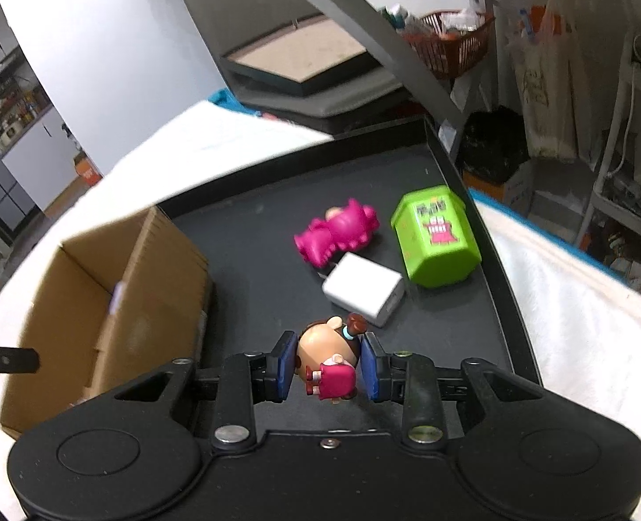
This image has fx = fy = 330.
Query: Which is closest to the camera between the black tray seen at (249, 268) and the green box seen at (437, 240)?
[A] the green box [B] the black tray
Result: A
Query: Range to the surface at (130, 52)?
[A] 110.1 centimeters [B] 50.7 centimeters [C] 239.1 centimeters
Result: A
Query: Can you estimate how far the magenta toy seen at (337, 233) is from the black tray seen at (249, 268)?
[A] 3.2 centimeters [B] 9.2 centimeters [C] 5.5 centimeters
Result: B
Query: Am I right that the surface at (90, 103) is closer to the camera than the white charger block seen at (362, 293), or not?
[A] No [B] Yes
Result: A
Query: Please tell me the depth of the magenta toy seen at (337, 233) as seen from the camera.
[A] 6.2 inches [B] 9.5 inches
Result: B
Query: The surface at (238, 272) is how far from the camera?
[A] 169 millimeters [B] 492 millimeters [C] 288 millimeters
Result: C
